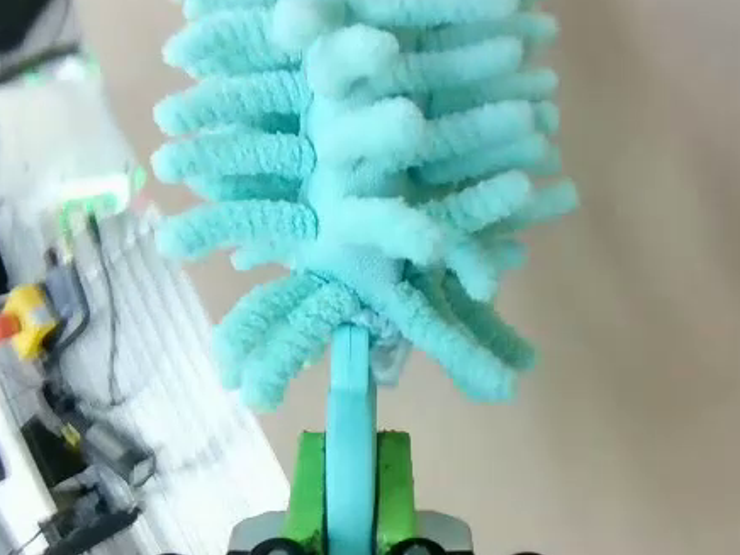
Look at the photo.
- the camera and pixel (647,185) more than 600 millimeters apart? Answer yes or no.
- no
- How much further away from here is pixel (116,355) than pixel (229,146)? Answer in mm.
- About 636 millimeters further away.
- Taking 130 millimeters as the threshold, is pixel (674,396) beyond it from the camera? Answer yes or no.
- yes
- Not the pixel distance, the real one: how far is pixel (116,355) from pixel (644,165)? Answer in mm.
- Approximately 674 millimeters.
- Measure pixel (674,396) to pixel (229,146), straight line. Answer in mm.
- About 270 millimeters apart.
- What's the camera's distance to pixel (421,425)? Answer in mm.
- 365 millimeters, roughly.
- In this photo, does pixel (431,304) lie less than 50 millimeters from the point the shot was taken from? Answer yes or no.
- no
